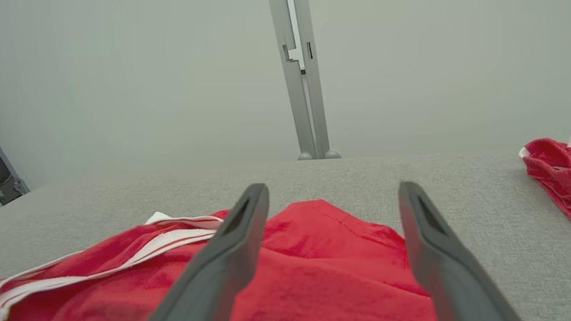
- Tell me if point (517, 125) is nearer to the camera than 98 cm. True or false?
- true
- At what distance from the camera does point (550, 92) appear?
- 61.7 cm.
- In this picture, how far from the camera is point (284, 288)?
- Approximately 21.1 cm.
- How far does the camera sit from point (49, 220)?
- Somewhere near 47.2 cm.
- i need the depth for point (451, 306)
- The camera is 6.5 cm from point (451, 306).
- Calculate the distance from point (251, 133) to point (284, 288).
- Just about 66.0 cm.
